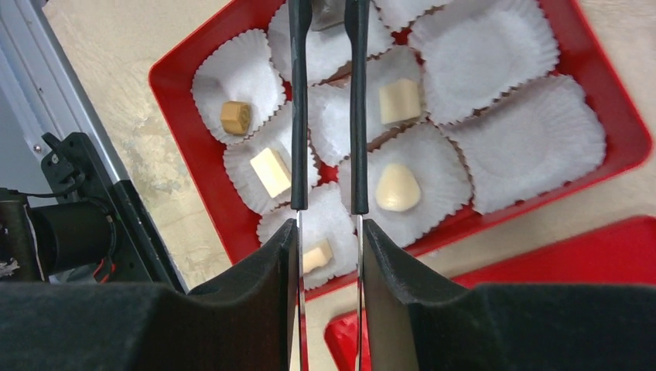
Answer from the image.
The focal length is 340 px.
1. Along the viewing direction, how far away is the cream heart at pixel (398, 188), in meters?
It's 0.236 m away.
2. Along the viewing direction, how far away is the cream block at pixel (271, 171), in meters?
It's 0.267 m away.
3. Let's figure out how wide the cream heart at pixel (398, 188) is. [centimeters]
About 3.0 cm.
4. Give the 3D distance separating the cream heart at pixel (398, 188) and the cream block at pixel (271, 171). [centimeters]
roughly 10.0 cm
